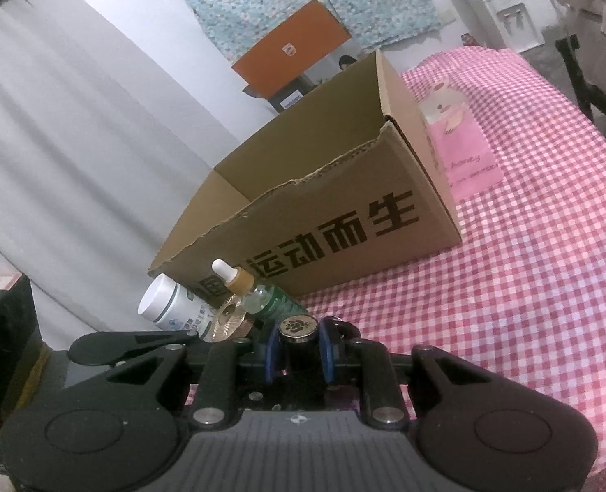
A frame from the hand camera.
further back: pixel (95, 212) or pixel (275, 113) ... pixel (275, 113)
range pixel (500, 184) to pixel (503, 345) (centimetres) ... 13
more distant: pixel (497, 105) or pixel (305, 335) ... pixel (497, 105)
distance camera to pixel (500, 184) (centimetres) ... 21
front-most of pixel (503, 345), pixel (416, 86) ... pixel (503, 345)
Distance (pixel (416, 86), pixel (305, 335)) (centimetres) ... 44
real distance pixel (275, 113) to pixel (95, 212) (centimetres) ... 123
